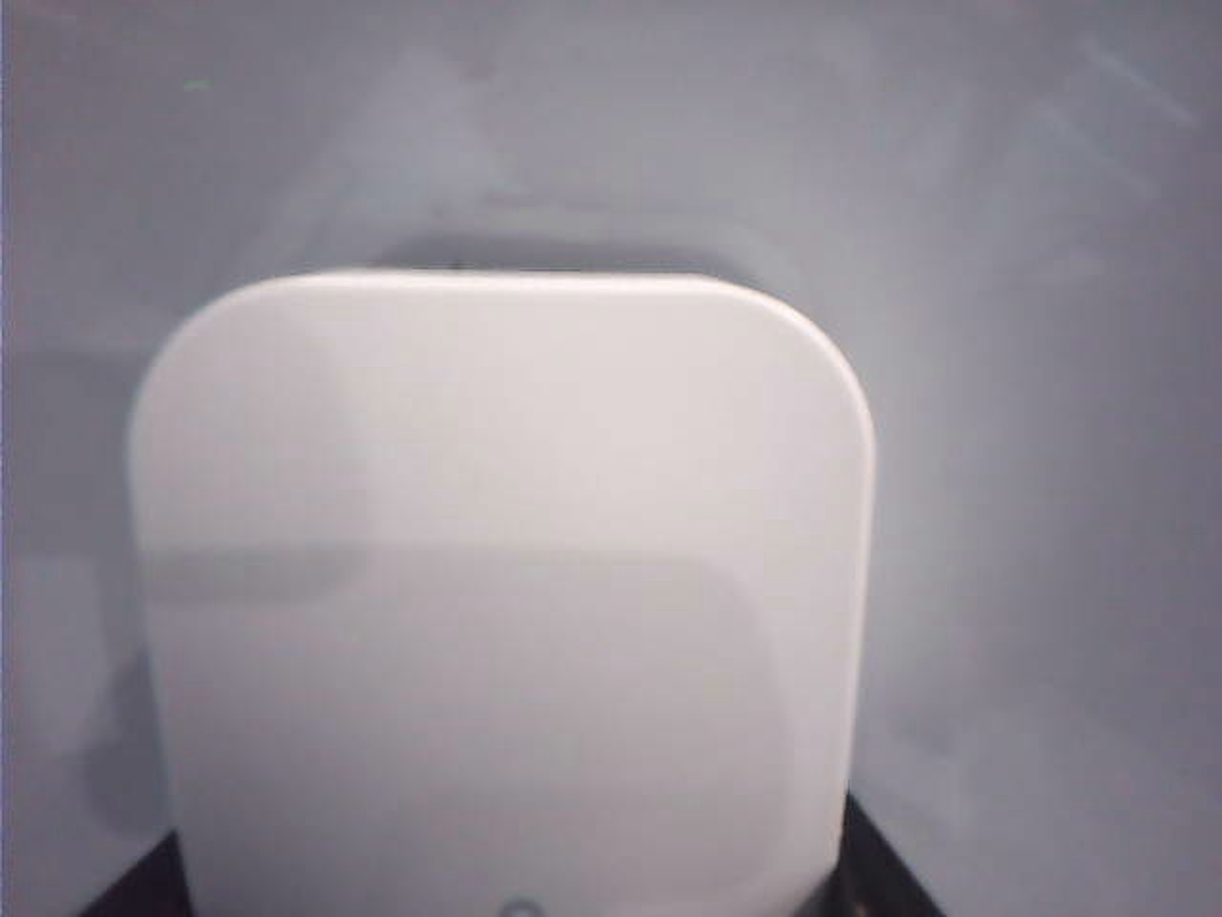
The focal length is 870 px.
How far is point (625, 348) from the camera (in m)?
0.08
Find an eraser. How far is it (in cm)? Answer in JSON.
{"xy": [508, 610], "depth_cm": 8.0}
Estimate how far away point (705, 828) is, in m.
0.08
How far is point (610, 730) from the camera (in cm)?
8.2
